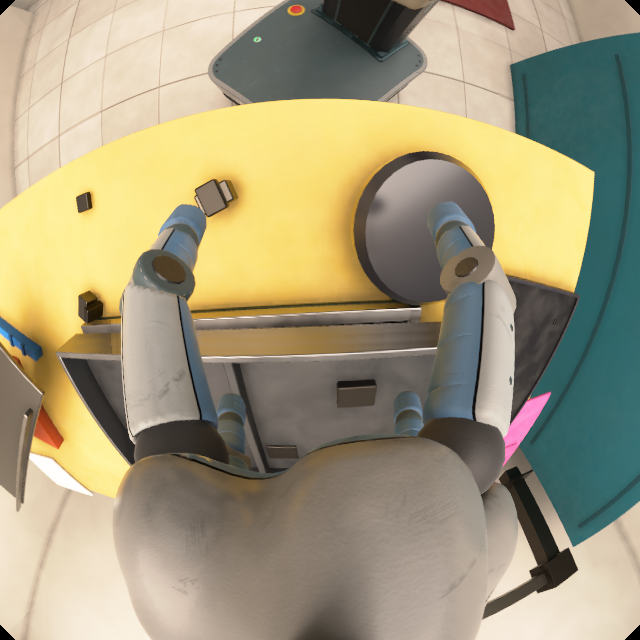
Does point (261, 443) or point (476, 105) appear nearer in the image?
point (261, 443)

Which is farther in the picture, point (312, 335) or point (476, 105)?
point (476, 105)

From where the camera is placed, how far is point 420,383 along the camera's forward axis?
0.27m

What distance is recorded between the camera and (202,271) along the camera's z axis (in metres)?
0.24

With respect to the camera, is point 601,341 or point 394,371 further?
point 601,341

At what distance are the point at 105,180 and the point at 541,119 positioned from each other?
133.0cm

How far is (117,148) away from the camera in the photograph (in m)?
0.17

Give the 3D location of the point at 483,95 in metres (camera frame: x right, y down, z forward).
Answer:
(0.680, -0.934, 0.673)

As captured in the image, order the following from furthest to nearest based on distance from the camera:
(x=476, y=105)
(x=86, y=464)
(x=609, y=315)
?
(x=476, y=105) > (x=609, y=315) > (x=86, y=464)

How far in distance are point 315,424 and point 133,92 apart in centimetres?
129.5

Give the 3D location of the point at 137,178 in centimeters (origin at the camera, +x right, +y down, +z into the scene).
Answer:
(-17.7, -13.8, 19.0)

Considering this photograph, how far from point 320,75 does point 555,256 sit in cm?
68.8

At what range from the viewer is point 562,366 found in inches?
27.80

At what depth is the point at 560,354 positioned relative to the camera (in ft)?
2.36

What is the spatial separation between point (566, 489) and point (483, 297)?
123.5cm

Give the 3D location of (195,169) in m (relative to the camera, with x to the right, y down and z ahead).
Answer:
(-0.113, -0.136, 0.196)

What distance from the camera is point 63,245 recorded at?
0.677 ft

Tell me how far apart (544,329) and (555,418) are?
0.83m

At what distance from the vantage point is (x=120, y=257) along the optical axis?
22.6 centimetres

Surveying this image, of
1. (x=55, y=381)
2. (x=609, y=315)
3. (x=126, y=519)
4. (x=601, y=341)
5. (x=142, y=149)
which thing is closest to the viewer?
(x=126, y=519)

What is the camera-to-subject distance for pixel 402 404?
0.17 meters

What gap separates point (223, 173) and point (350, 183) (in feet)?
0.37

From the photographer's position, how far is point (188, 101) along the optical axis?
660 mm
